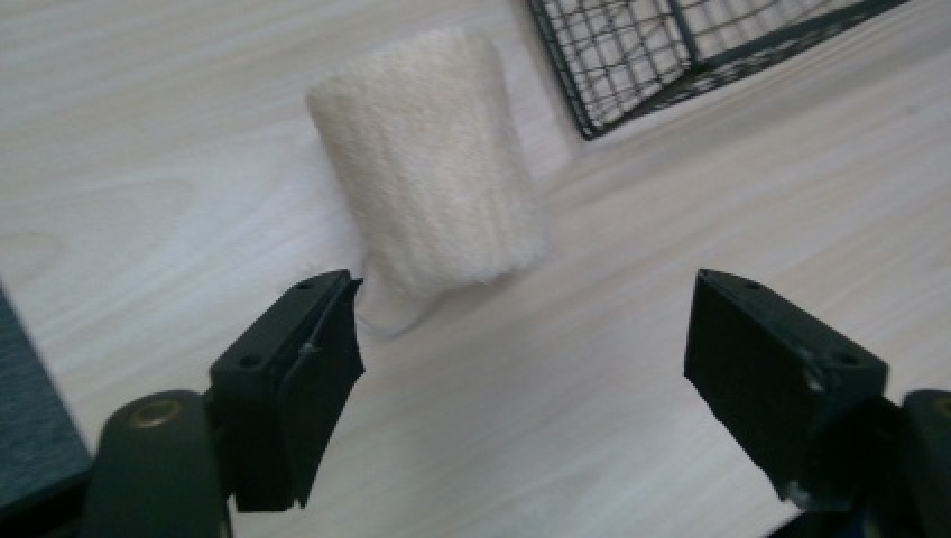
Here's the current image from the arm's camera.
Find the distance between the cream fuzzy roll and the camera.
5.5 in
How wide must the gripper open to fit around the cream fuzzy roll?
2.1 in
